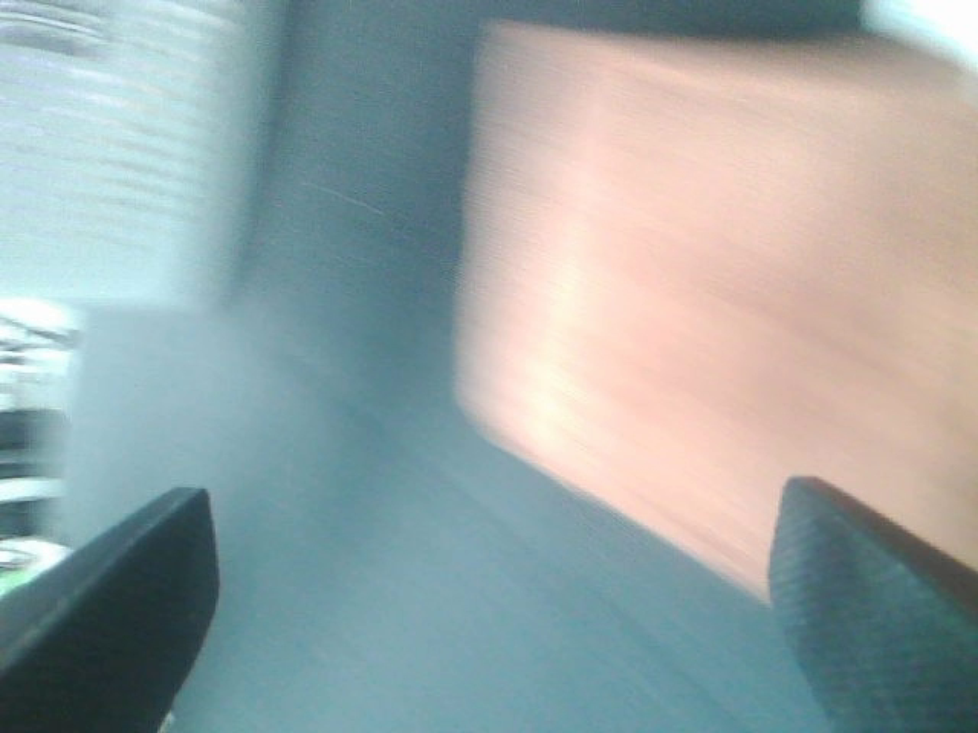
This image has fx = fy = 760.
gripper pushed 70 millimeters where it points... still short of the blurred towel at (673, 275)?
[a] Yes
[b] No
a
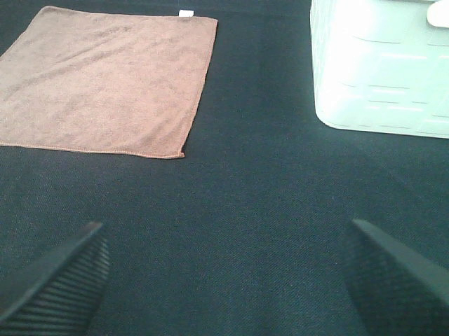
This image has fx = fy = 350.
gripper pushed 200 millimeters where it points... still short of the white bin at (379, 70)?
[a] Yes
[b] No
a
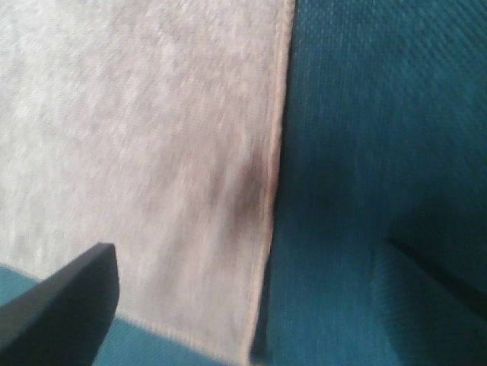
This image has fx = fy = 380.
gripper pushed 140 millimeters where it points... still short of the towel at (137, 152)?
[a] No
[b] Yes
a
